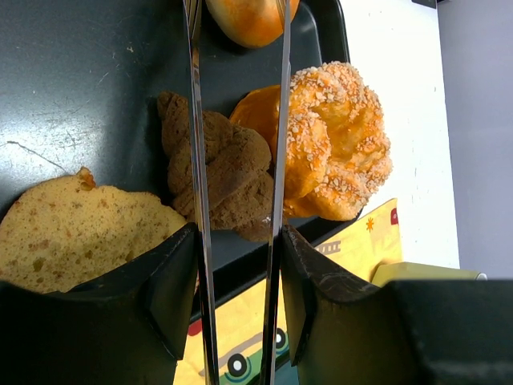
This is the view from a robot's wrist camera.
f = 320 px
Trimming the image from the top edge downward, which of the bread at (250, 18) or the large seeded orange pastry at (341, 149) stays visible longer?
[1] the bread
[2] the large seeded orange pastry
[2]
In a left-right mirrored copy of the photo, which side of the bread at (250, 18) is the tan slice at (77, 233) on, right or left?
[1] right
[2] left
[1]
If this photo were cut into a left photo and a right photo, which one, left or right, would the tan slice at (77, 233) mostly be missing from?
[1] left
[2] right
[2]
Would a block dropped immediately to the image-right of the large seeded orange pastry at (341, 149) crowd the space between the large seeded orange pastry at (341, 149) and the bread at (250, 18)?
[1] yes
[2] no
[2]
If a waterline drawn on the image rose steadily from its bottom edge, which of the large seeded orange pastry at (341, 149) or the tan slice at (77, 233) would it reach last?
[1] the large seeded orange pastry
[2] the tan slice
[1]
Which half of the picture (left or right) would you mask so that the large seeded orange pastry at (341, 149) stays visible?
[1] right
[2] left
[2]
